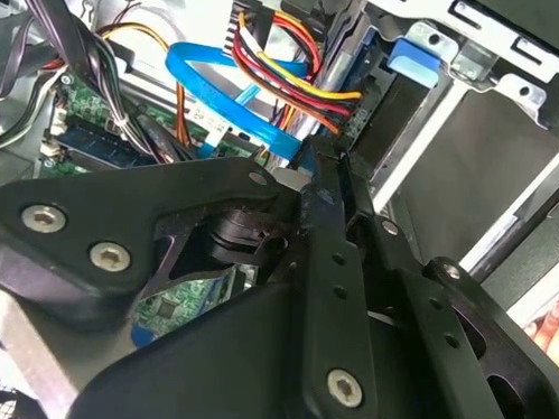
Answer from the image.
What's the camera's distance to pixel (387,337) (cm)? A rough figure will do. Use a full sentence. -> Pixel (387,337) appears at a camera distance of 9 cm.
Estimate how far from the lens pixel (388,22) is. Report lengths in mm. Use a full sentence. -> The estimated depth of pixel (388,22) from the camera is 142 mm.
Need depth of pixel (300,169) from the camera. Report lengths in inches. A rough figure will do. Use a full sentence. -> In this image, the depth of pixel (300,169) is roughly 6 in.
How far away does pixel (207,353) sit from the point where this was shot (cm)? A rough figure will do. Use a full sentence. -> Looking through the camera, pixel (207,353) is about 7 cm away.
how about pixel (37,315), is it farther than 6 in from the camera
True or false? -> false
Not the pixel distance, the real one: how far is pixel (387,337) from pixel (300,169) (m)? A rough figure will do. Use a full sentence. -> The 3D distance between pixel (387,337) and pixel (300,169) comes to 0.07 m.
